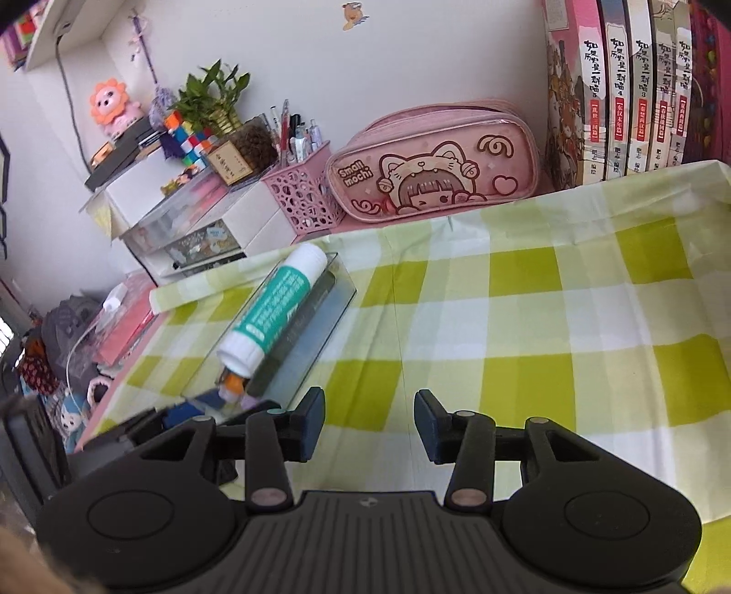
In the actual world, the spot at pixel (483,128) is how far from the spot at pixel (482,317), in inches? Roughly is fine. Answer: 7in
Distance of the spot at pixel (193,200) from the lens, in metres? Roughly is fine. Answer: 0.40m
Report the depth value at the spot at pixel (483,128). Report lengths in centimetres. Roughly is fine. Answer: 27cm
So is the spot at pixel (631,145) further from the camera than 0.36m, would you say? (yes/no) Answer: no
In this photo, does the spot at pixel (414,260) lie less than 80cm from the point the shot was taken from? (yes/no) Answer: yes
